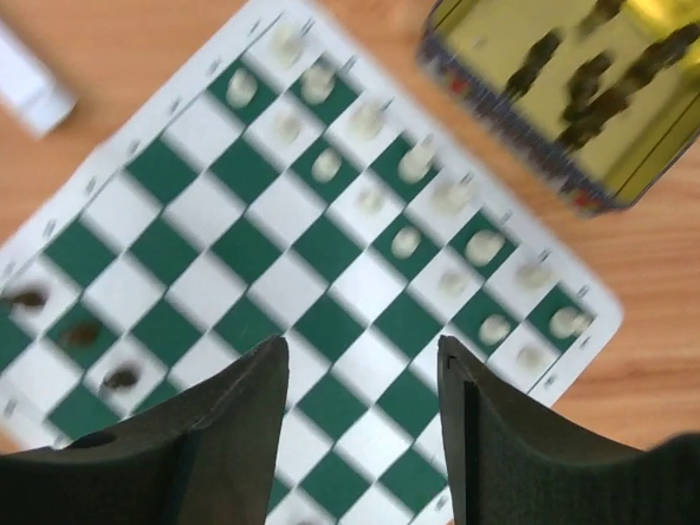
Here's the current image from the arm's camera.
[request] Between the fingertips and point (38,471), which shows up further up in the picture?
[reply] the fingertips
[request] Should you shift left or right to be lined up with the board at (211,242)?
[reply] left
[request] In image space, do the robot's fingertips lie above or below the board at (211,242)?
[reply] below
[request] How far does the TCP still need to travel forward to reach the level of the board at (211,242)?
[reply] 0.151 m
